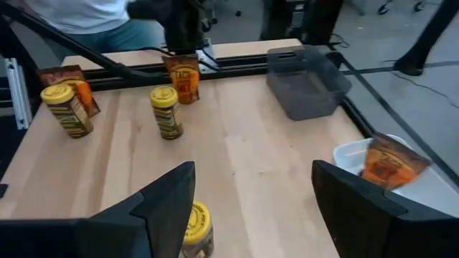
[request] Should the jaws be shifted right to match up with the yellow-lidded jar at x=58, y=96?
[reply] nope
[request] How far ahead along the tool axis is the yellow-lidded jar at x=58, y=96 from the TCP in mm? Answer in a sentence.
[reply] Projected onto the approach axis, the distance from the fingertips to the yellow-lidded jar at x=58, y=96 comes to 311 millimeters.
